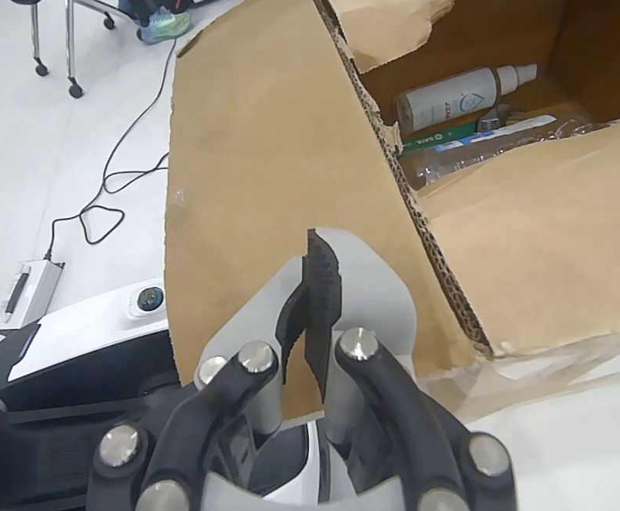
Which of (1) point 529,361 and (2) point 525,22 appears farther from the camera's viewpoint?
(2) point 525,22

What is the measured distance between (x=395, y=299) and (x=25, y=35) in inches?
126.80

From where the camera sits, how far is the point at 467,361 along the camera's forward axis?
12.1 cm

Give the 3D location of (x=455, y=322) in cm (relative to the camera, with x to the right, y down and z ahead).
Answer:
(4.9, 2.3, 12.6)

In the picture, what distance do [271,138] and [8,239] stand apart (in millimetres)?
1638

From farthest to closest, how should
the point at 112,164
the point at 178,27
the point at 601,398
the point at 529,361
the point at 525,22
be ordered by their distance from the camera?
1. the point at 178,27
2. the point at 112,164
3. the point at 525,22
4. the point at 601,398
5. the point at 529,361

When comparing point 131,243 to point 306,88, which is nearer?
point 306,88

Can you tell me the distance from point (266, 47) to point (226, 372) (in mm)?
210

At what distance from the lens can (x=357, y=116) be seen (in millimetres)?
176

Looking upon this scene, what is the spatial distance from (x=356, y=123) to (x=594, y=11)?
258 millimetres

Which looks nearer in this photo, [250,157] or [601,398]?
[250,157]

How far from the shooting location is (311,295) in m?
0.11

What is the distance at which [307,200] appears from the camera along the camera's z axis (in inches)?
6.52

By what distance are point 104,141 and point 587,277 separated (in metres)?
1.81

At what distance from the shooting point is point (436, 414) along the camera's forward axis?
0.242 ft

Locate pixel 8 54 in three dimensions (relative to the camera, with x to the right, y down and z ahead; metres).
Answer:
(-1.875, -1.248, 2.210)

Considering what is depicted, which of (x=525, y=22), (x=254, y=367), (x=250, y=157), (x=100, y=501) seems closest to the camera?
(x=100, y=501)

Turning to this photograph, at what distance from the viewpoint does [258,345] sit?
0.09 metres

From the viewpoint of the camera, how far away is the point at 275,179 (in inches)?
6.99

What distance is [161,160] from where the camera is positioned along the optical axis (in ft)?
4.65

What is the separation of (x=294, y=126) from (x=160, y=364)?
612 mm

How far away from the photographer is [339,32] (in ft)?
0.69

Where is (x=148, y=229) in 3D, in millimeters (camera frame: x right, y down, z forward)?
(-549, -89, 1254)
